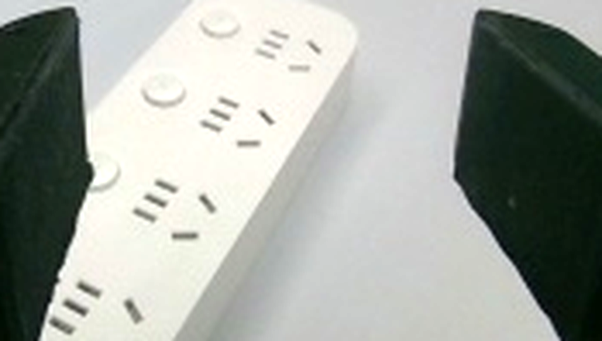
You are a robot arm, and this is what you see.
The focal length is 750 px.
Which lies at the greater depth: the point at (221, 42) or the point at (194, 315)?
The point at (221, 42).
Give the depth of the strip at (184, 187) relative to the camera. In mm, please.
~232 millimeters.
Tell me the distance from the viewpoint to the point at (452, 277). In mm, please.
~260 millimeters.
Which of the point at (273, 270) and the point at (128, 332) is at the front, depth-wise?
The point at (128, 332).
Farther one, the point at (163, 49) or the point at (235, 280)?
The point at (163, 49).
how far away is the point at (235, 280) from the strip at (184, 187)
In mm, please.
~33 millimeters.
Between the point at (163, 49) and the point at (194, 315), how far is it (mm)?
~107 millimeters.
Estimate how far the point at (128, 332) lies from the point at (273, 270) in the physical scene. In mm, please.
~66 millimeters.
